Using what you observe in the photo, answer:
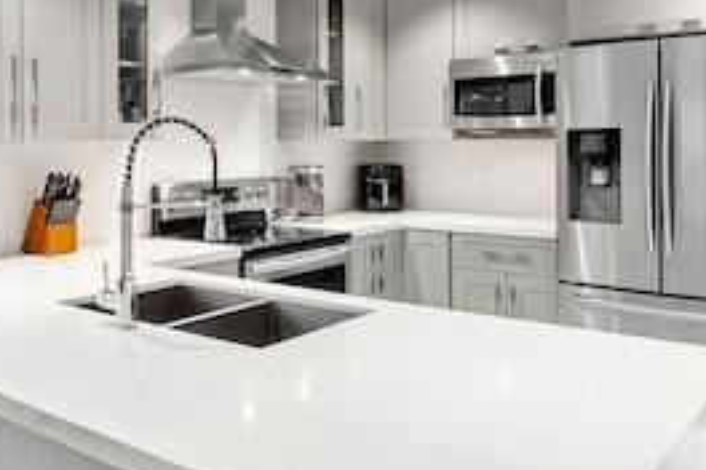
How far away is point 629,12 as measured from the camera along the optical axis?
3524 millimetres

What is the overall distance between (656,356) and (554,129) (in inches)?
96.3

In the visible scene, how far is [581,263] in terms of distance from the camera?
12.0 feet

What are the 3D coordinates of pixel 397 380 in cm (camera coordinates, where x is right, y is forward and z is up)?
(8, 154, -27)

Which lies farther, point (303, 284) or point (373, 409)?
point (303, 284)

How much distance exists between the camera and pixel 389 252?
426cm

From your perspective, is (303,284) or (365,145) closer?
(303,284)

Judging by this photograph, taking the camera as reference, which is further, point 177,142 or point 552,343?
point 177,142

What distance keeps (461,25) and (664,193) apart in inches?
61.9

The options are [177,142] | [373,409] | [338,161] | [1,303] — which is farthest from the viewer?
[338,161]

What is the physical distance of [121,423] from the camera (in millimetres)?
1312

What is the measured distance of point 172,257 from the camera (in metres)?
3.13

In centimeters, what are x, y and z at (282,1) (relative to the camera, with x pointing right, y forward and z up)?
(-41, 431, 135)

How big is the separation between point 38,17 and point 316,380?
2082 mm

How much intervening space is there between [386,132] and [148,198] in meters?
1.58

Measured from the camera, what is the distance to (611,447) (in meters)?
1.23

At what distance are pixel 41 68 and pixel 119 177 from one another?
0.83 m

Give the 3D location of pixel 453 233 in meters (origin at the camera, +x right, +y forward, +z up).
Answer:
(0.53, 4.20, 0.03)

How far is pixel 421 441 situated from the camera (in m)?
1.24

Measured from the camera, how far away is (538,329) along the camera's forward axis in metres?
1.95

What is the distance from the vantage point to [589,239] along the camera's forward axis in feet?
11.9

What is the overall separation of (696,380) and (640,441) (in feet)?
1.27

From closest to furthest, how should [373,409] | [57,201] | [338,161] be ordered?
[373,409] → [57,201] → [338,161]
